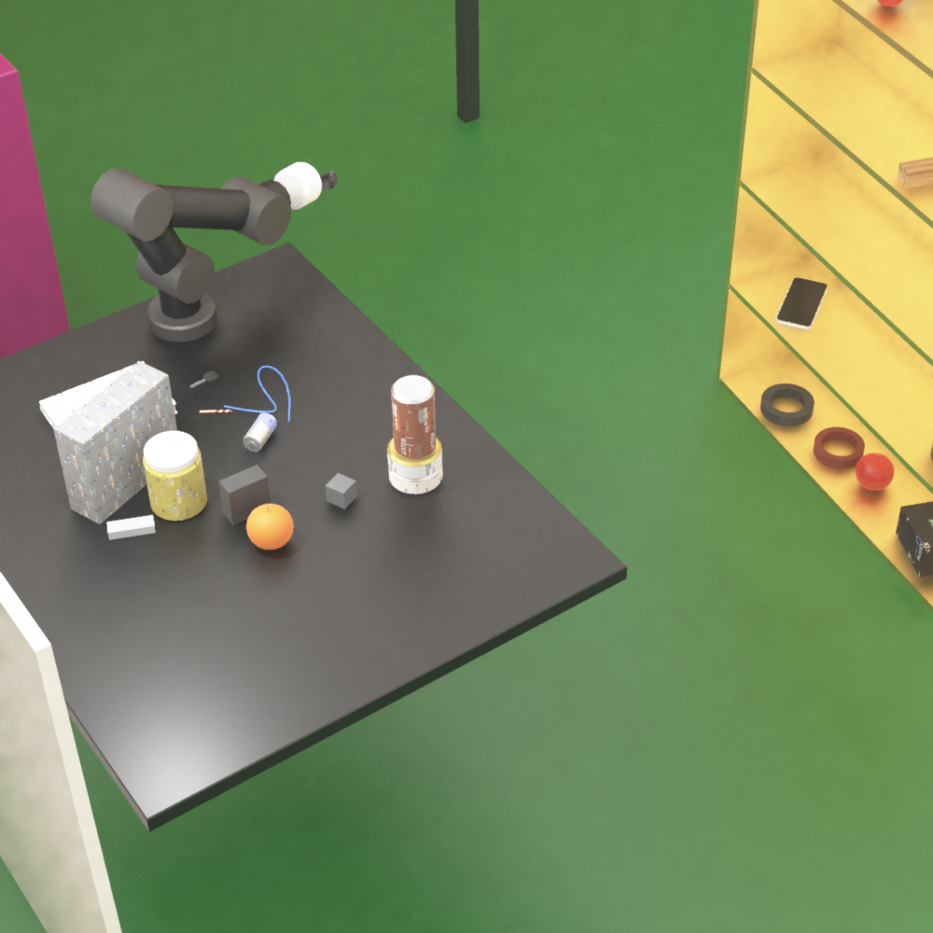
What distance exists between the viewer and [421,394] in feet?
9.460

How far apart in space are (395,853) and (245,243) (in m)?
1.811

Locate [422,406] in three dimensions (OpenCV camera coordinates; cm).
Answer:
(-6.7, -9.1, 288.1)

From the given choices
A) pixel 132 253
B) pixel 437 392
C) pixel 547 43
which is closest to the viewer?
pixel 437 392

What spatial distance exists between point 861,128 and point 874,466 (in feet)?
2.419

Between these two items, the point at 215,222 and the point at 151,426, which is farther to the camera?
the point at 215,222

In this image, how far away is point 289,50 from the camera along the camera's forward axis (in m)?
5.209

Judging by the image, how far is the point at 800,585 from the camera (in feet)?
12.246

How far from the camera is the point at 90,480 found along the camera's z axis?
289.4 centimetres

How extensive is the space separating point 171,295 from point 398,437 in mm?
547

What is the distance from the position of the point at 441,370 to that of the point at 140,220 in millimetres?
1281

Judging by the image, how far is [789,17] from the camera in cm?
359.4

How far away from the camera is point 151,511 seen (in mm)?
2979

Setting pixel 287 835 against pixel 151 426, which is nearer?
pixel 151 426

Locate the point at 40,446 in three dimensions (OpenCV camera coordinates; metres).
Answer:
(-0.694, -0.033, 3.093)

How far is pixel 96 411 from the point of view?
2.894 meters

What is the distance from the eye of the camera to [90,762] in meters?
3.437
